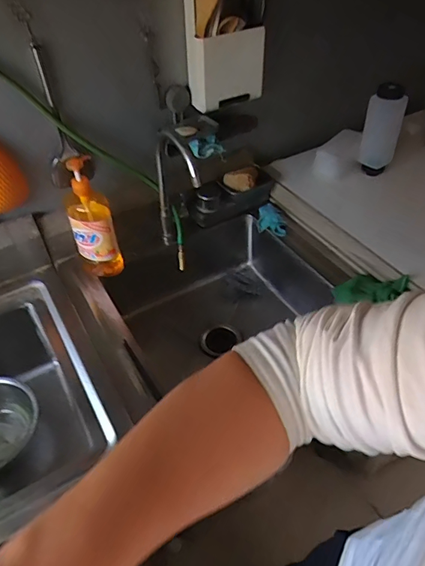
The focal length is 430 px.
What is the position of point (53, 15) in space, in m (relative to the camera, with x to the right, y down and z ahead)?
(-0.298, -0.500, 0.806)

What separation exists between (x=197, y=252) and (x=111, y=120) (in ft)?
1.335

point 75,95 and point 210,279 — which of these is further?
point 210,279

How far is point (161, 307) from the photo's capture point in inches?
47.03

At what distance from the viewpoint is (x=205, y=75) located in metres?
0.938

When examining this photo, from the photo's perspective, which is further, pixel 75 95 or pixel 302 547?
pixel 302 547

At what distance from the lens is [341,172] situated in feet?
3.954

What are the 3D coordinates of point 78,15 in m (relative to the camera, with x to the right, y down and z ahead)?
(-0.253, -0.506, 0.813)

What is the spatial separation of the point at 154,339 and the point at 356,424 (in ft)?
3.183

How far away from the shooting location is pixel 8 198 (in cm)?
93.6

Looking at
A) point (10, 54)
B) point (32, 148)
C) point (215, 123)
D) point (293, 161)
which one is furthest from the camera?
point (293, 161)

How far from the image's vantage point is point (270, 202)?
1202mm

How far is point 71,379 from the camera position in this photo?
0.844 meters

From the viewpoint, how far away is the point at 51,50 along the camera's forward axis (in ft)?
2.801

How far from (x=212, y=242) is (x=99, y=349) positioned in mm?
479

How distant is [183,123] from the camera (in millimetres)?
1028

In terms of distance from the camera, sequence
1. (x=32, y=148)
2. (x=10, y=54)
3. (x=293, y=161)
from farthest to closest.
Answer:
(x=293, y=161)
(x=32, y=148)
(x=10, y=54)

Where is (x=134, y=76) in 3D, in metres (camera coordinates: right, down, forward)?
(-0.169, -0.446, 0.928)

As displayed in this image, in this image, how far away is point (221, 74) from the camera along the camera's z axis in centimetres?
93.8

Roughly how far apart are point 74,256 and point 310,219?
60.2cm

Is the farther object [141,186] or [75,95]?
[141,186]

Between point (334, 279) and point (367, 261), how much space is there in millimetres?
87

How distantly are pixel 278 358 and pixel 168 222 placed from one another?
84.0 cm
